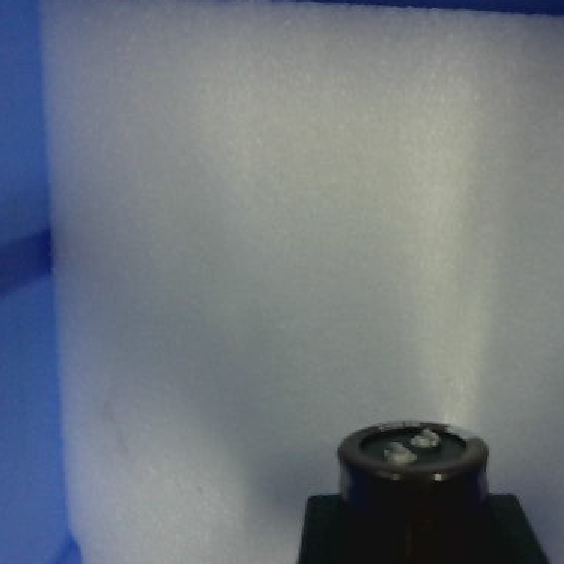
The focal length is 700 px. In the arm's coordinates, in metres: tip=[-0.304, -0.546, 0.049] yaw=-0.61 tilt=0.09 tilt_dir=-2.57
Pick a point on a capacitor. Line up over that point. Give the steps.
Capacitor: pixel (412, 491)
Where the gripper would land: (408, 480)
Offset right in the image ~ -0.001 m
Offset up in the image ~ 0.027 m
Image right, in the arm's axes = (cos(yaw), sin(yaw)) = (cos(-0.61), sin(-0.61)) = (0.820, -0.573)
Image up, in the arm's axes = (-sin(yaw), cos(yaw)) = (0.573, 0.820)
Move = offset right * image right + offset up * image up = -0.001 * (0.820, -0.573) + 0.027 * (0.573, 0.820) = (0.015, 0.023) m
Target = tip + move = (-0.304, -0.546) + (0.015, 0.023) = (-0.289, -0.523) m
Distance to move = sqrt(0.015**2 + 0.023**2) = 0.027 m
Lined up to begin with (within 0.02 m)? 0.027 >= 0.02, so no
